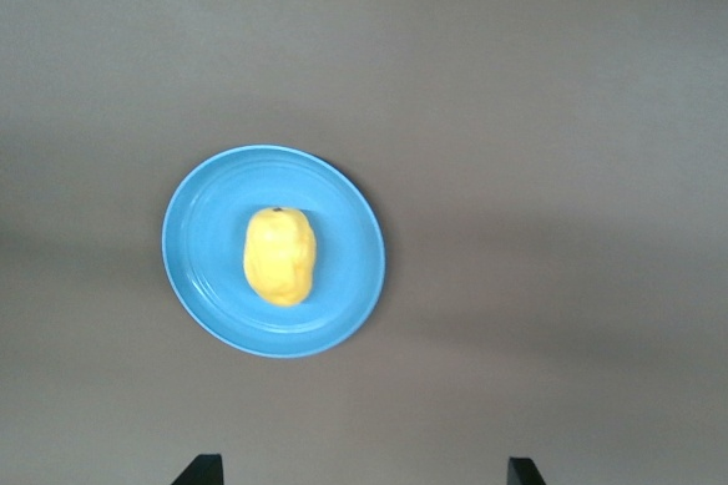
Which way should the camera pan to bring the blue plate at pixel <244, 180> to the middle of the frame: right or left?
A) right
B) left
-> B
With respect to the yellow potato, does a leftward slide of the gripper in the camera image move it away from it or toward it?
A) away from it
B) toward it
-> B
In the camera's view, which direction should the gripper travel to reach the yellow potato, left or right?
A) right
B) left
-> B
